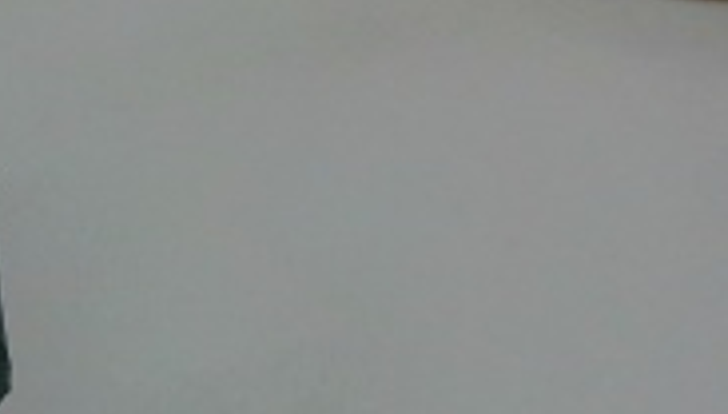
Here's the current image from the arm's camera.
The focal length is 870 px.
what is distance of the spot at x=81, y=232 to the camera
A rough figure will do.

23 cm.

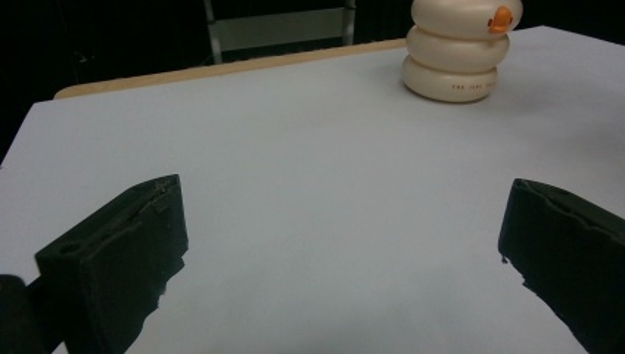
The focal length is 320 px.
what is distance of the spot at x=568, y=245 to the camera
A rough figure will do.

7 cm.

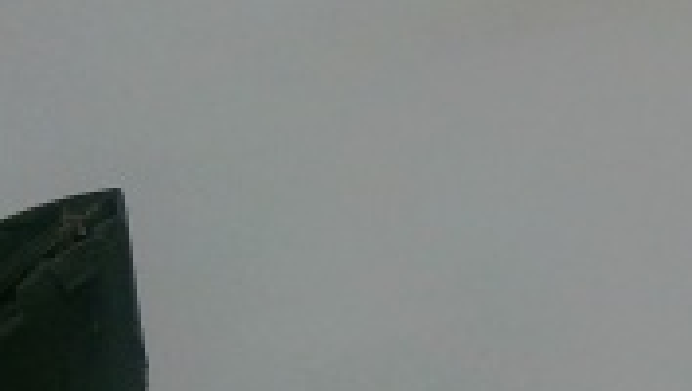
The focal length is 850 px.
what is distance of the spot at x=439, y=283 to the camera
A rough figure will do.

21 cm.

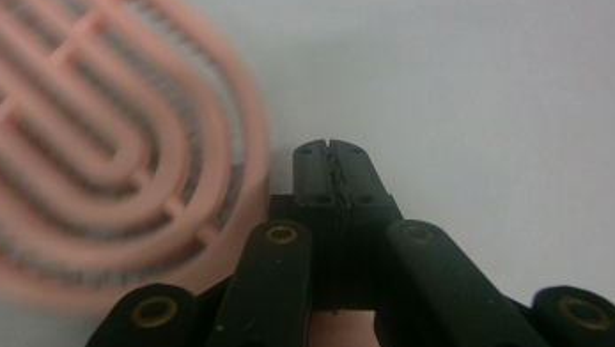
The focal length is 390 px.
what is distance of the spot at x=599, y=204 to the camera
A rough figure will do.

14 cm.

